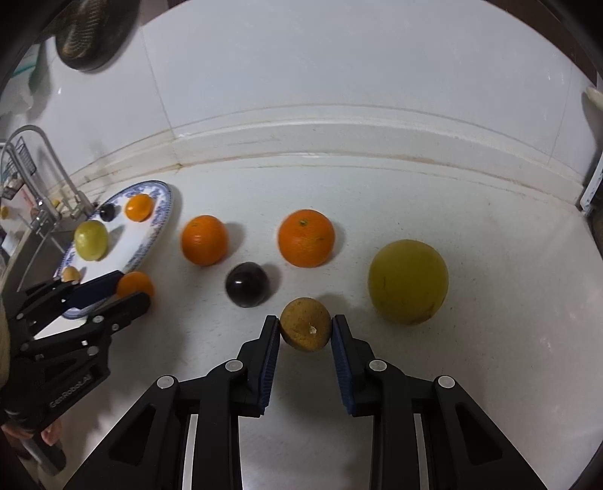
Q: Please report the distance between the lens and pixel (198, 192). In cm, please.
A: About 25.3 cm from the camera.
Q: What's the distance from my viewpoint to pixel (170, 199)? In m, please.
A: Approximately 0.228 m.
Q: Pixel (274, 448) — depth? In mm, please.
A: Depth: 99 mm.
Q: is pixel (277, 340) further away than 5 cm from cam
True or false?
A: True.
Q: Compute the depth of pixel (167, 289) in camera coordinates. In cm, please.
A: Depth: 17.2 cm.
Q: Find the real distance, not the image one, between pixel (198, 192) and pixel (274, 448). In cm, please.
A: I'd say 26.8 cm.
